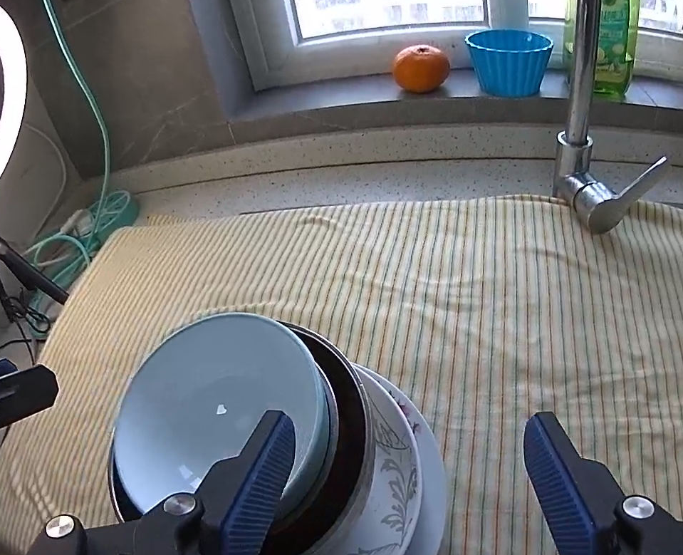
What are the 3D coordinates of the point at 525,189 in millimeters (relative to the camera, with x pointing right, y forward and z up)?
(217, 488, 108)

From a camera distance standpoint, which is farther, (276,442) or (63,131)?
(63,131)

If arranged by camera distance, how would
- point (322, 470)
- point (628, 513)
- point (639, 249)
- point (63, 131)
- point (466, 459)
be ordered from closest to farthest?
point (628, 513) < point (322, 470) < point (466, 459) < point (639, 249) < point (63, 131)

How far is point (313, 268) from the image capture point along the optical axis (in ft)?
1.363

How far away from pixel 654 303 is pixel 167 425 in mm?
365

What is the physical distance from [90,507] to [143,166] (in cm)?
54.6

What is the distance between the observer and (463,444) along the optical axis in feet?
0.883

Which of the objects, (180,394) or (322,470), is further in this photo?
(180,394)

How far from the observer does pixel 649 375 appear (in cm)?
26.1

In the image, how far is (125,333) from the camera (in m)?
0.416

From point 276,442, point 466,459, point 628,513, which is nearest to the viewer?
point 628,513

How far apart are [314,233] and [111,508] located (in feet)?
1.076

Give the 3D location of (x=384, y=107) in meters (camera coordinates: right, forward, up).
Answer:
(0.050, 0.544, 0.222)

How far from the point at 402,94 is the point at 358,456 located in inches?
19.36

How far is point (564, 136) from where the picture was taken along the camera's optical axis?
37.2cm

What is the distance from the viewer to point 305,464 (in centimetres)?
15.9

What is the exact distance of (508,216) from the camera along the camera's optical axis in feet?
1.344

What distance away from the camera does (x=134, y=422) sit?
19.2 centimetres

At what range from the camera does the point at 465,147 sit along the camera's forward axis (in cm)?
54.4

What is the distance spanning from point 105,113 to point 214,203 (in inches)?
10.45

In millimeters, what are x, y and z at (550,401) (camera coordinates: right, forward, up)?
(143, 271, -86)

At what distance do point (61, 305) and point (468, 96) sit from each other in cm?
60.4

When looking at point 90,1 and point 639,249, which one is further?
point 90,1
